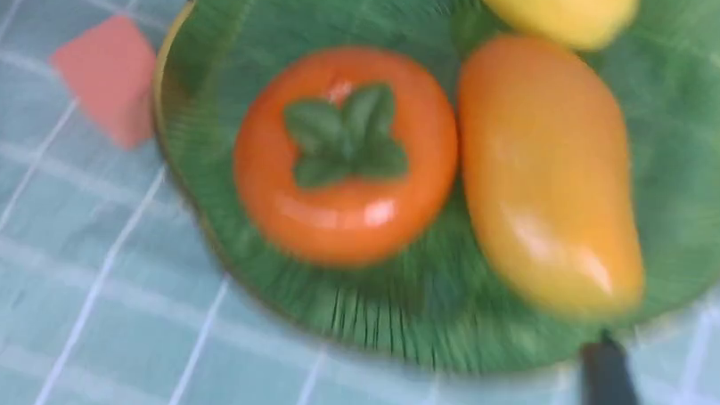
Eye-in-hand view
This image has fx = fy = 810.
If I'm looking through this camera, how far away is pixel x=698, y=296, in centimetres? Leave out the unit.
30.3

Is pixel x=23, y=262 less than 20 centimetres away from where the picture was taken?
No

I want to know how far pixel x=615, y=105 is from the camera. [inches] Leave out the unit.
12.3

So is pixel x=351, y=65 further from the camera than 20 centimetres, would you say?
Yes

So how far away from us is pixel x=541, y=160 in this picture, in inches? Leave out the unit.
11.5

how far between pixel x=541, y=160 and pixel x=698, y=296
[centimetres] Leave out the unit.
8.4

